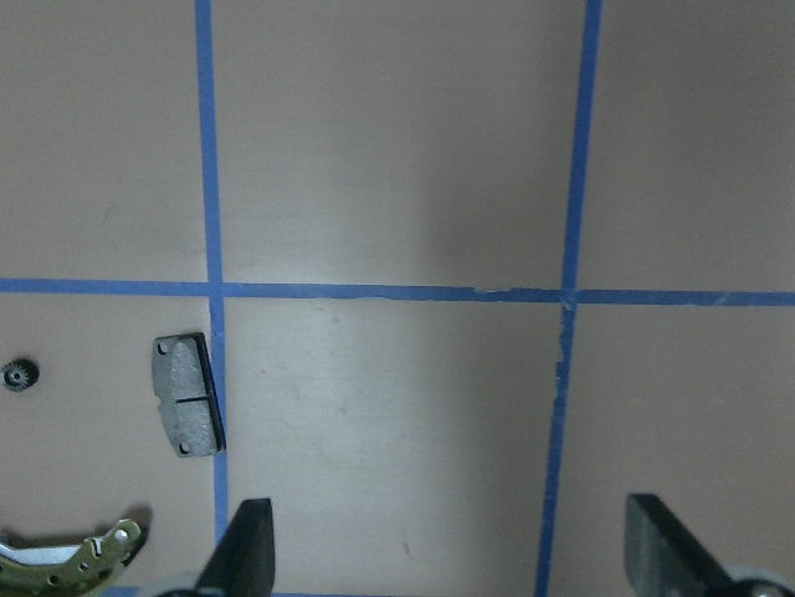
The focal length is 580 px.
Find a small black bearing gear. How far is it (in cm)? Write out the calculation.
Position in the image: (20, 373)
Opposite edges: (13, 361), (27, 388)
Size in the image = √((27 − 13)² + (388 − 361)²) = 30 px
Real size ≈ 2.1 cm
Distance from the camera = focal length × real size / size in the image = 580 × 2.1 / 30 = 40.6 cm
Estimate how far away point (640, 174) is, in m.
0.375
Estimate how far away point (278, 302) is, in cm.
39.3
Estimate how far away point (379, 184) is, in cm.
37.7
